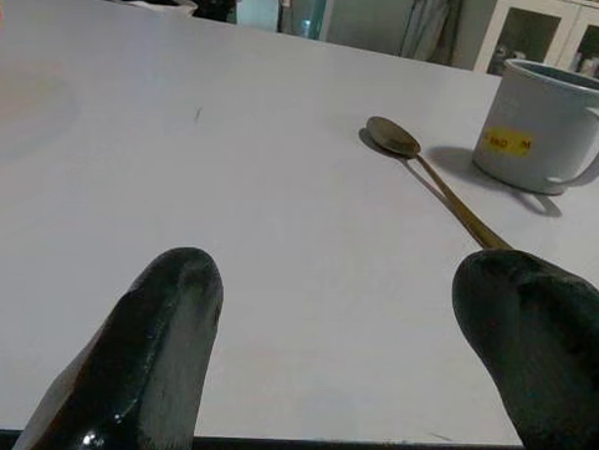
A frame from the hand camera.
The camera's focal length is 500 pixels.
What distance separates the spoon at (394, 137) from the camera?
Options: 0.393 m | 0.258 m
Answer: 0.393 m
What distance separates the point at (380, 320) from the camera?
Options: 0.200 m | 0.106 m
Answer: 0.200 m
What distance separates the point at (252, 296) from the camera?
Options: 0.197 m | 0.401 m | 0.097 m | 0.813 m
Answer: 0.197 m
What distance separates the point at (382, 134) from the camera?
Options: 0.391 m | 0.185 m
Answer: 0.391 m
